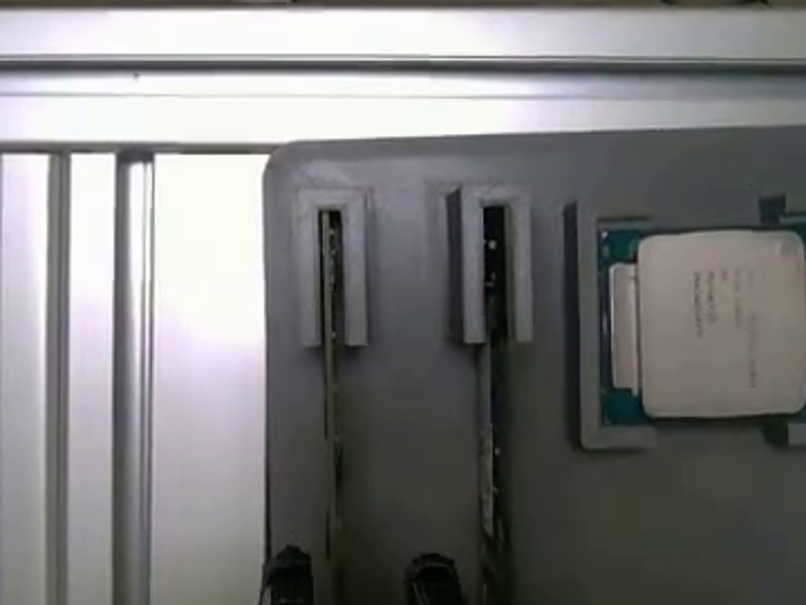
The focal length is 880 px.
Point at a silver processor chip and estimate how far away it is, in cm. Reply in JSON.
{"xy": [722, 294], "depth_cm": 19.7}
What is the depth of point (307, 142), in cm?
21.6
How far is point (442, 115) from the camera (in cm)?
21.9
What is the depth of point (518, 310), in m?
0.189
